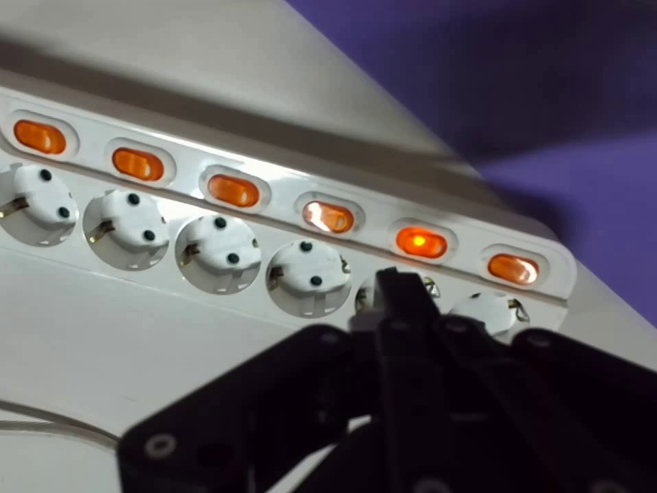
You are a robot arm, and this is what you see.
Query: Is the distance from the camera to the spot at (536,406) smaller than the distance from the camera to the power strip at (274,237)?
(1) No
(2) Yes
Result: 2
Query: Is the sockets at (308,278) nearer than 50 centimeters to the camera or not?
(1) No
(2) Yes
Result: 2
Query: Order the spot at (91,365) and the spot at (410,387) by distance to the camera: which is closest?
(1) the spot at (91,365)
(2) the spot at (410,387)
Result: 2
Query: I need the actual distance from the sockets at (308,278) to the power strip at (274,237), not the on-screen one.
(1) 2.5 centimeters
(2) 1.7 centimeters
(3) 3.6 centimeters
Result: 3
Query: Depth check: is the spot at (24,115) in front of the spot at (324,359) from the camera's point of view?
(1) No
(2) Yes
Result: 1
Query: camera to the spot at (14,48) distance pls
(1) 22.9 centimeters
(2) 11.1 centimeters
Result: 1
